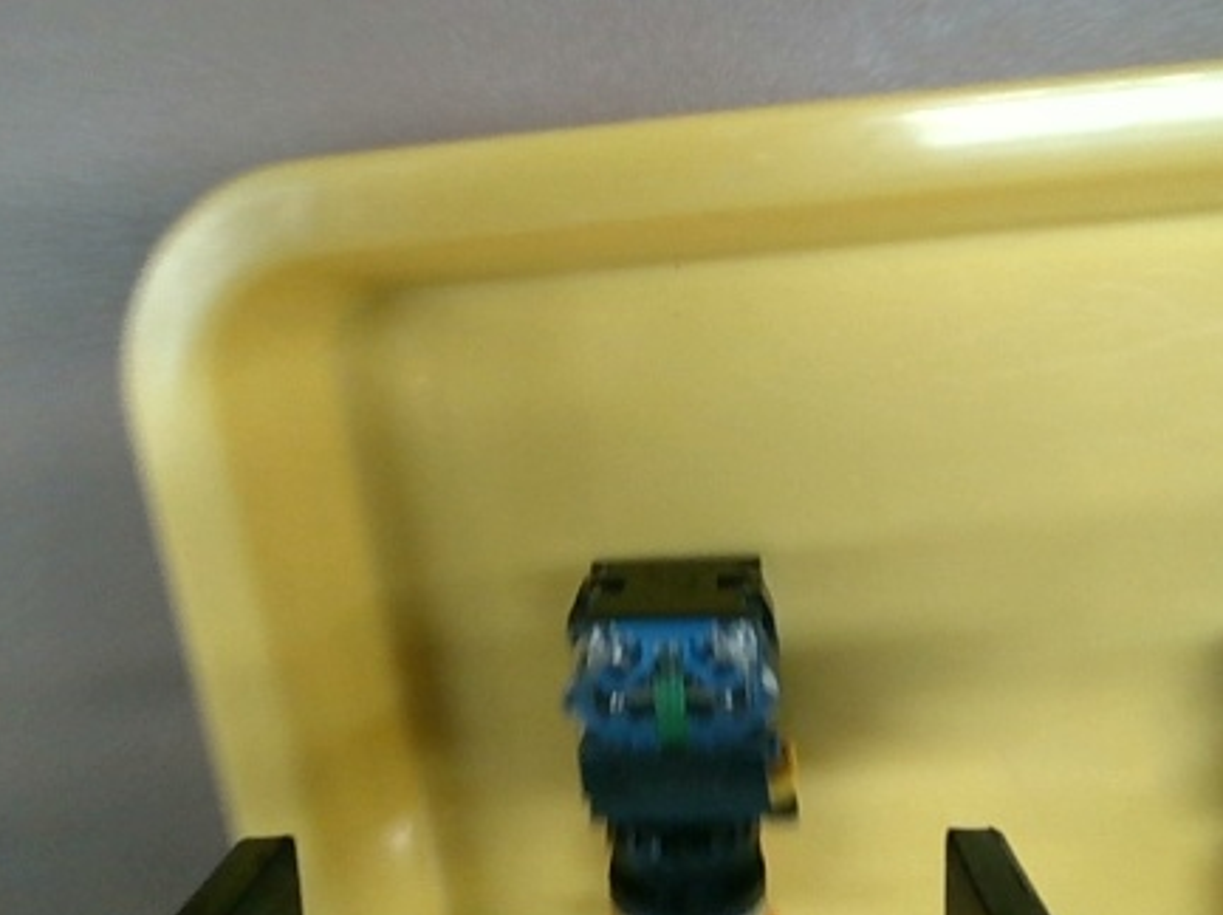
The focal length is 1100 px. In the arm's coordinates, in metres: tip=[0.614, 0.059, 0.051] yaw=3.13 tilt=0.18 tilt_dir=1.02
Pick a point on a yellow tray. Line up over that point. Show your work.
Yellow tray: at (1069, 385)
Spot straight below the gripper: (641, 777)
Offset right in the picture ≈ 0.073 m
Offset up in the picture ≈ 0.061 m
Picture right, in the arm's axes = (cos(yaw), sin(yaw)) = (cos(3.13), sin(3.13)) = (-1.000, 0.012)
Picture up, in the arm's axes = (-sin(yaw), cos(yaw)) = (-0.012, -1.000)
Move = offset right · picture right + offset up · picture up = 0.073 · (-1.000, 0.012) + 0.061 · (-0.012, -1.000) = (-0.074, -0.060) m
Target = tip + move = (0.614, 0.059) + (-0.074, -0.060) = (0.540, -0.001) m
Length of the move = √((-0.074)² + (-0.060)²) = 0.095 m
Lined up to begin with (within 0.02 m)? 0.095 ≥ 0.02, so no
